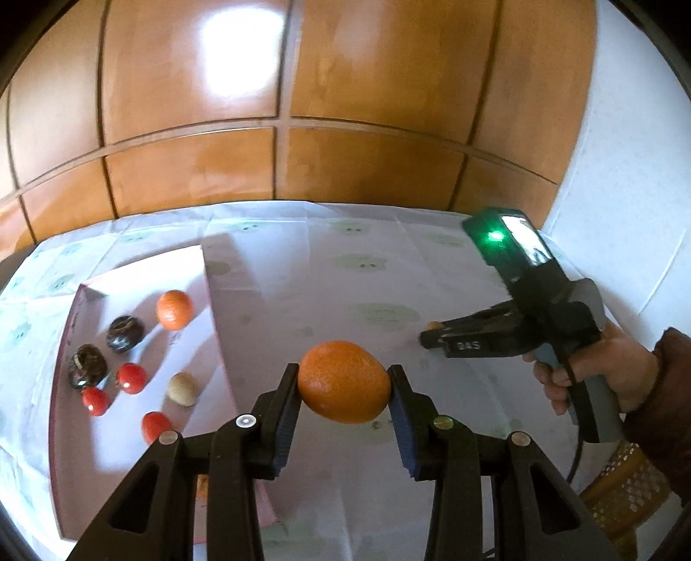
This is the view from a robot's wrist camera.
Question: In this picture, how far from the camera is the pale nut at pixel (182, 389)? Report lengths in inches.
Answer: Measured from the camera, the pale nut at pixel (182, 389) is 6.5 in away.

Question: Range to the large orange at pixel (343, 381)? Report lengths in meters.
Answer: In camera coordinates, the large orange at pixel (343, 381) has a depth of 0.094 m.

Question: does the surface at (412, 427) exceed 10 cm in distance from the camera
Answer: No

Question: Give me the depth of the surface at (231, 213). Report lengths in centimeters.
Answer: From the viewpoint of this photo, the surface at (231, 213) is 40.9 cm away.

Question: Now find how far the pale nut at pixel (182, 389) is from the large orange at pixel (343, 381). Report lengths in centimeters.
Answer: In the real scene, the large orange at pixel (343, 381) and the pale nut at pixel (182, 389) are separated by 14.5 cm, point to point.

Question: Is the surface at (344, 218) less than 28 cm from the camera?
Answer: No

